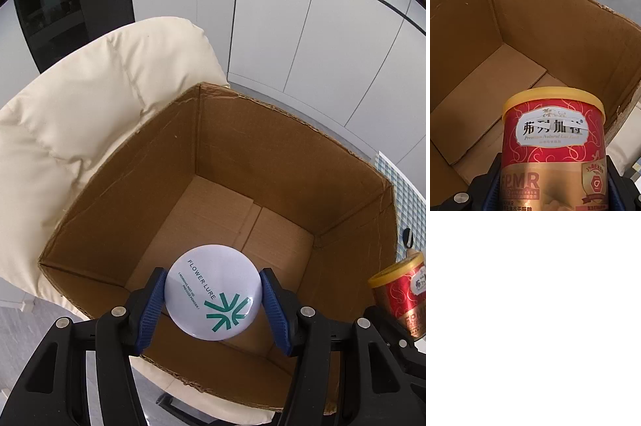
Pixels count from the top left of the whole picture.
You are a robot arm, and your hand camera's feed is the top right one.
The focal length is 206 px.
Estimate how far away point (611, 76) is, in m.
0.28
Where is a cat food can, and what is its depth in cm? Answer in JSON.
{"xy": [554, 156], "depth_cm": 8.0}
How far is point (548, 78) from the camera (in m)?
0.40
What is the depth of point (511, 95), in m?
0.39
